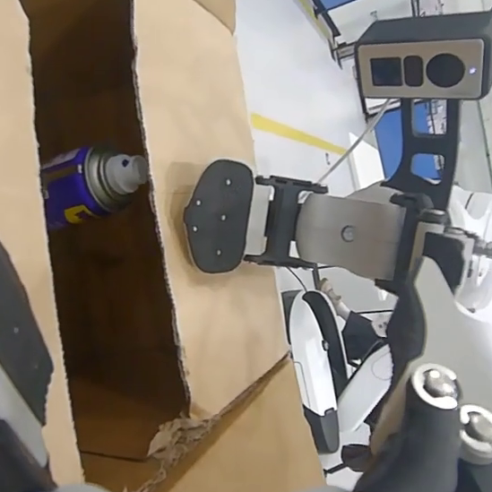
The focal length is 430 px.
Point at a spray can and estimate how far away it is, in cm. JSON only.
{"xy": [87, 185], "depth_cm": 24.0}
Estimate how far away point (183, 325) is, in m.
0.206
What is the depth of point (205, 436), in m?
0.199
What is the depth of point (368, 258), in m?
0.216
